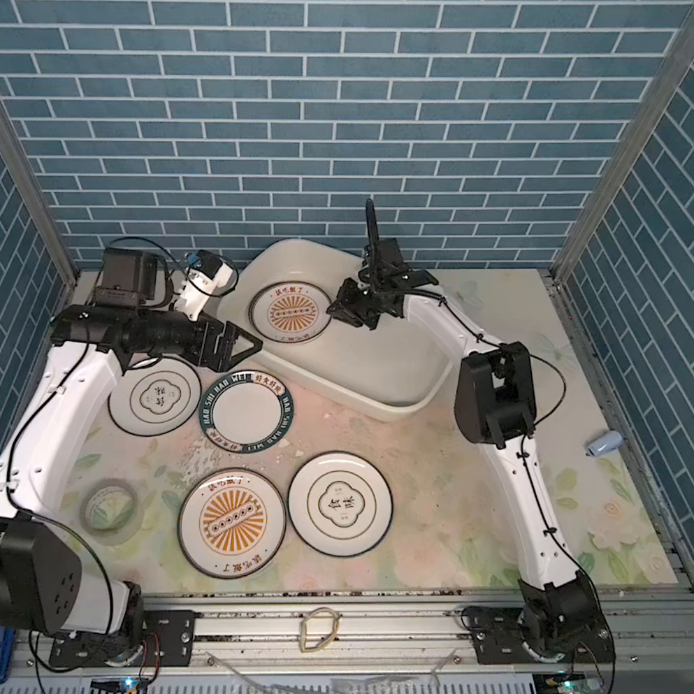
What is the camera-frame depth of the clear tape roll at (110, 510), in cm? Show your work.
Actual size ≈ 10.6 cm
Edges: (88, 487), (133, 532)
Size in pixels = √((133 − 88)² + (532 − 487)²) = 64 px
Focal length ≈ 510 px
Depth = focal length × actual size / size in pixels = 510 × 10.6 / 64 = 84.5 cm
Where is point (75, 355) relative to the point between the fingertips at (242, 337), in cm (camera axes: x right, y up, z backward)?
-14.2, -0.9, 24.9
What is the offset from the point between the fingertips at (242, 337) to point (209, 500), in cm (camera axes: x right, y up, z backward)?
-6.8, -28.2, -11.2
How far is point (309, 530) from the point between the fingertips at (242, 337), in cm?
34.9
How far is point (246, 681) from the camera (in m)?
0.720
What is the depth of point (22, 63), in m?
0.888
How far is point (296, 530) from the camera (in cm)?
83.7
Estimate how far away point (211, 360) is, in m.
0.682
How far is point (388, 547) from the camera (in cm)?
83.1
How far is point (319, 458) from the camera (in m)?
0.914
